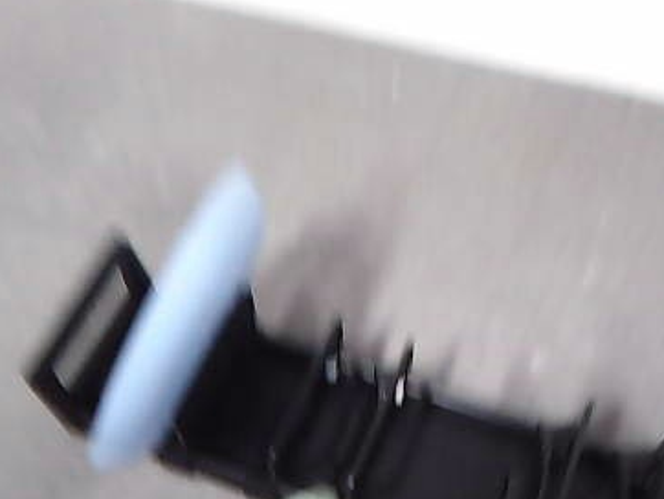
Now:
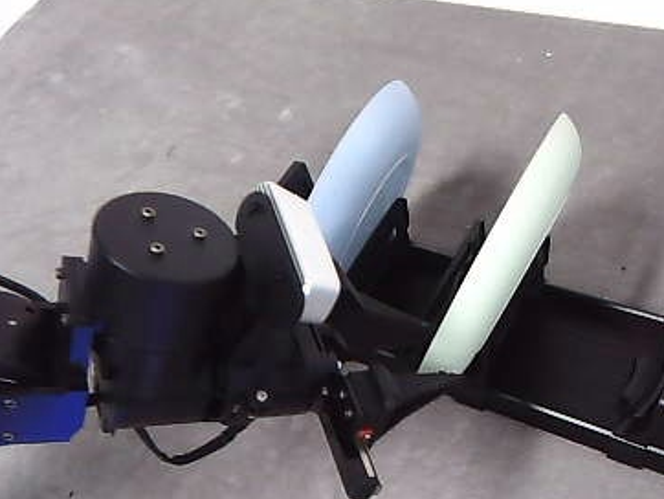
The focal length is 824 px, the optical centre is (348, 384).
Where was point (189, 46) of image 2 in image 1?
out of view
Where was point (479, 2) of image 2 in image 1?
[321, 25]
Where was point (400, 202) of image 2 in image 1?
[245, 299]
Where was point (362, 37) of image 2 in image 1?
[189, 60]
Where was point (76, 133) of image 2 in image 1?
out of view
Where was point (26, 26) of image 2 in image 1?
out of view
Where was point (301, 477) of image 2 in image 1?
out of view
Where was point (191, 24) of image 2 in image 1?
out of view
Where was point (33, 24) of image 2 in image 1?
out of view
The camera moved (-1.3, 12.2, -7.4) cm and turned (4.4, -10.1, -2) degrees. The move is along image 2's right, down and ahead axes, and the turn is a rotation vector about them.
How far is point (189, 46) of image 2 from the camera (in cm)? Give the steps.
In image 1: out of view, so can't triangulate
Depth by eye ≈ 90.5 cm
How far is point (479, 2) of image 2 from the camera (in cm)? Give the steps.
In image 1: (321, 25)
Lens distortion: small
Without the rotation = (321, 25) rotated by (-4.4, 10.1, 2) degrees = (477, 96)
Parallax in y = 96 - 2 = 94 px
Pixels from centre = 96 - 384 = -288 px
Depth = (focal length * move down - pixels from centre * move ahead) / parallax = (824 * 12.2 - (-288) * (-7.4)) / 94 = (10052.8 - 2131.2) / 94 = 7921.6 / 94 = 84.3 cm
